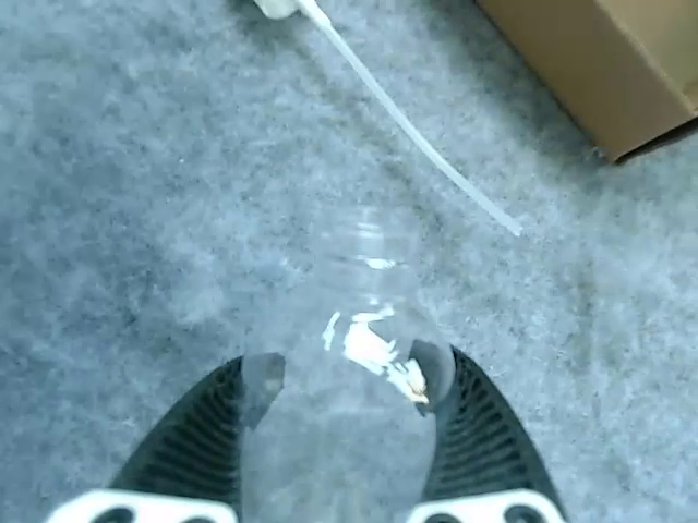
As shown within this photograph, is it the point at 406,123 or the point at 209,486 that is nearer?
the point at 209,486

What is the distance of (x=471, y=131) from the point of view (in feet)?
0.568

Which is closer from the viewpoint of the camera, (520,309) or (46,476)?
(46,476)

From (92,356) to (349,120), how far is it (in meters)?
0.106

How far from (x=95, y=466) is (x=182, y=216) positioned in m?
0.073

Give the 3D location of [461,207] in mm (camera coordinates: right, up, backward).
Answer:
(34, 18, -167)

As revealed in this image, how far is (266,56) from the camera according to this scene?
16.3 centimetres

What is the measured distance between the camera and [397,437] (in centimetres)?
10.3

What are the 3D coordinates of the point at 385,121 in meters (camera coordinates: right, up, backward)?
(0.008, 0.048, -0.168)

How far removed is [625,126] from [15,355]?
0.196 metres

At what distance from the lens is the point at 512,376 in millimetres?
159

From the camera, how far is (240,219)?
0.497 feet

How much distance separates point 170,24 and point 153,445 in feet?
0.436

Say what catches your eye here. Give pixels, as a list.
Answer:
- bottle (366, 316)

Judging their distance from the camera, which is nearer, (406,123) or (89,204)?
(89,204)

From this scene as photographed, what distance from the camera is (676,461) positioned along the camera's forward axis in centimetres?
16.5

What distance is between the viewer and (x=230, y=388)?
0.106 m

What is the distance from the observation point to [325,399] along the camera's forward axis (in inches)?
4.05
